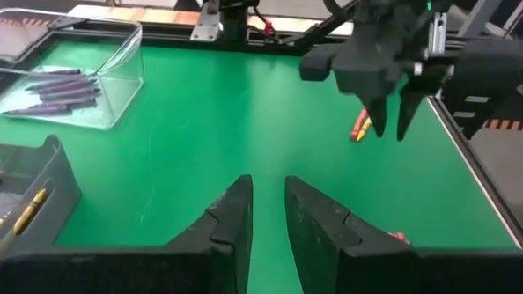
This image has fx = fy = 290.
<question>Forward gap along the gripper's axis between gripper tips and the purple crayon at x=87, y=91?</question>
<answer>Estimated 14.2 in.</answer>
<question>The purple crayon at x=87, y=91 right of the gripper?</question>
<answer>no</answer>
